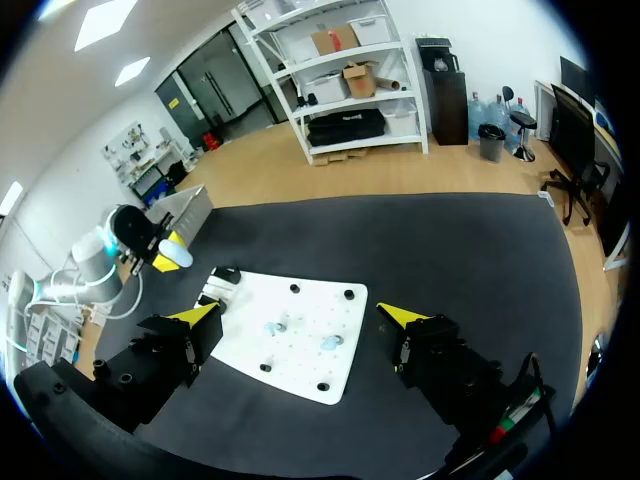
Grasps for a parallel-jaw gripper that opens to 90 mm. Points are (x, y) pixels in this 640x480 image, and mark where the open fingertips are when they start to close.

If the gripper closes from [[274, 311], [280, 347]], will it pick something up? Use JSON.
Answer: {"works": true}

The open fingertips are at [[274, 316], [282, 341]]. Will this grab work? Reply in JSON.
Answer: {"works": true}

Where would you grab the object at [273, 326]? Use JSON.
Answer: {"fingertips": [[274, 318], [280, 340]]}

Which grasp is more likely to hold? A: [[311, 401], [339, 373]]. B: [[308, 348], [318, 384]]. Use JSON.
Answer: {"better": "A", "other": "finger_hits_object"}

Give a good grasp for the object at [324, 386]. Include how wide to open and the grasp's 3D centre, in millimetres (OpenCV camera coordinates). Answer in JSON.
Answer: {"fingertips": [[315, 396], [331, 376]], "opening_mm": 32, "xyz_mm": [20, 175, 195]}

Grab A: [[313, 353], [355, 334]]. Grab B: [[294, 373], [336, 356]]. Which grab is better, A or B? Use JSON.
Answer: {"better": "A", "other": "finger_hits_object"}

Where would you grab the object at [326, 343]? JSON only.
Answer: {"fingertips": [[323, 337], [347, 351]]}

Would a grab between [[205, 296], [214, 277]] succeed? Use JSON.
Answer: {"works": false, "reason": "misses"}

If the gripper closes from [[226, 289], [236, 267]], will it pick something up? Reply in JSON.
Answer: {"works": true}

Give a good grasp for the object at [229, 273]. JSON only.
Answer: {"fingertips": [[227, 292], [240, 265]]}

